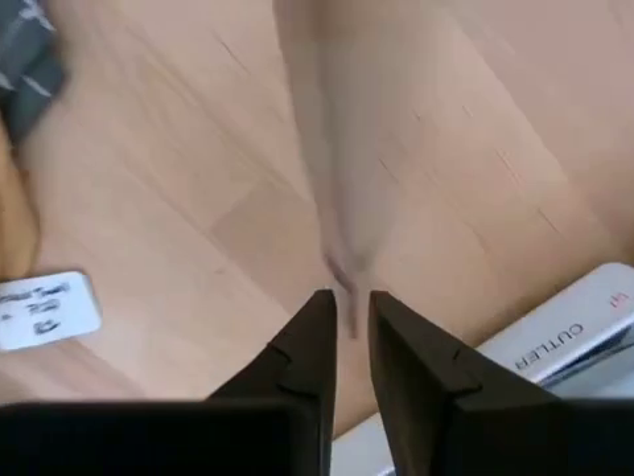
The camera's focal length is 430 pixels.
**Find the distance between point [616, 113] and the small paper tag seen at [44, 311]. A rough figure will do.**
11 inches

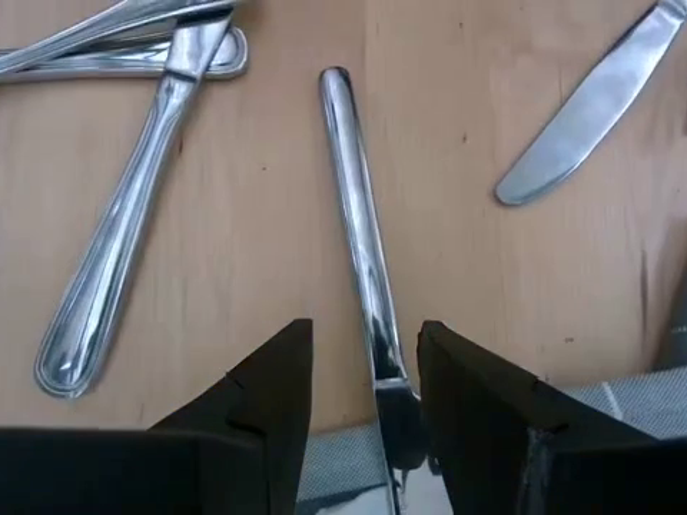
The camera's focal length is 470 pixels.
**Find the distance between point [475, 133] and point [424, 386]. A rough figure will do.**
4 inches

